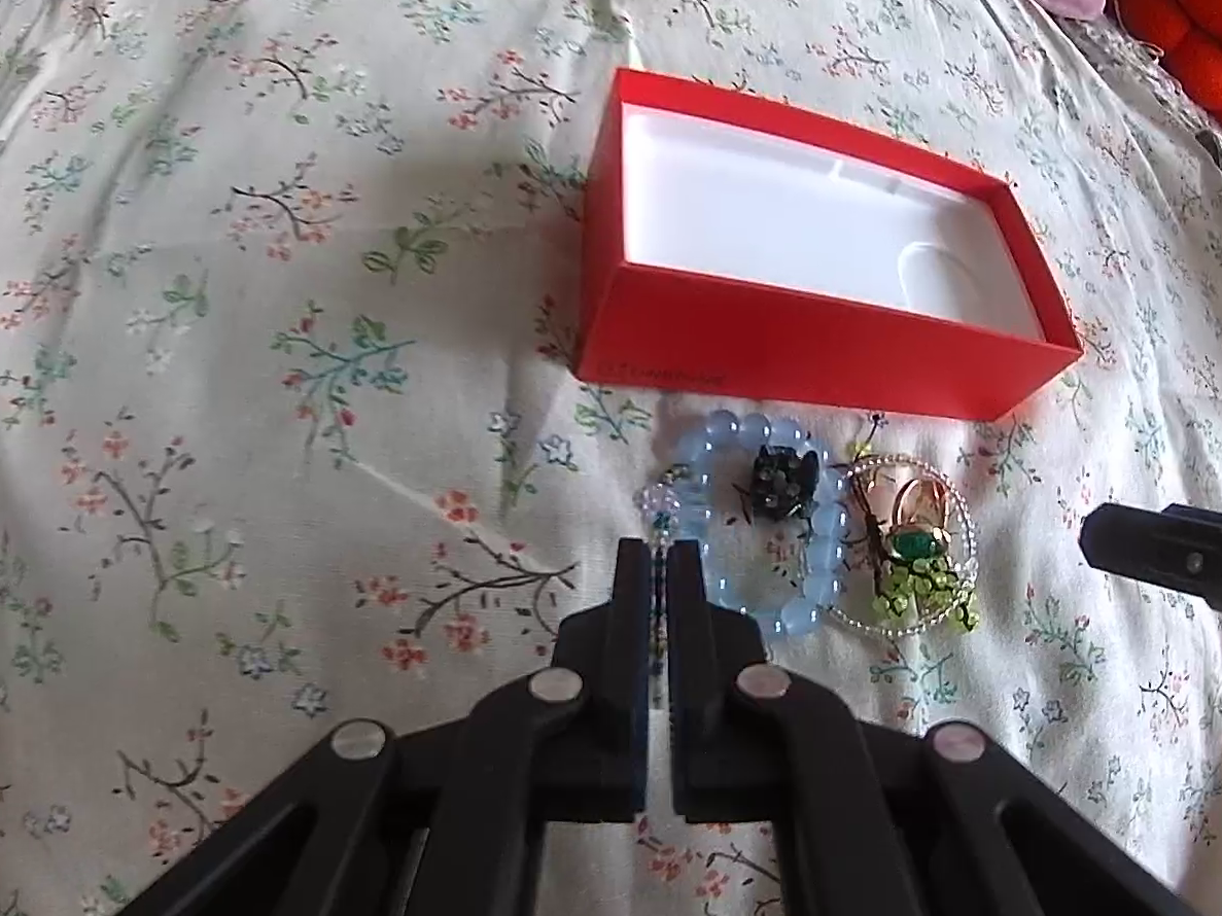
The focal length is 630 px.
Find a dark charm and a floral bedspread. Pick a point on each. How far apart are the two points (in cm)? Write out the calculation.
Dark charm: at (781, 474), depth ≈ 19.7 cm
Floral bedspread: at (238, 452), depth ≈ 15.7 cm
Offset across the image ≈ 16.3 cm
Depth offset = 19.7 − 15.7 = 4.0 cm
Total distance = √(offset across the image² + depth offset²) = √(16.3² + 4.0²) = 16.8 cm
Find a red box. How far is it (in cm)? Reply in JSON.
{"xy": [746, 224], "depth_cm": 20.3}
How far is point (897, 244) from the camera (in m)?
0.226
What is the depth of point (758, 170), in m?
0.218
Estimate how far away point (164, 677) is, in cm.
12.2
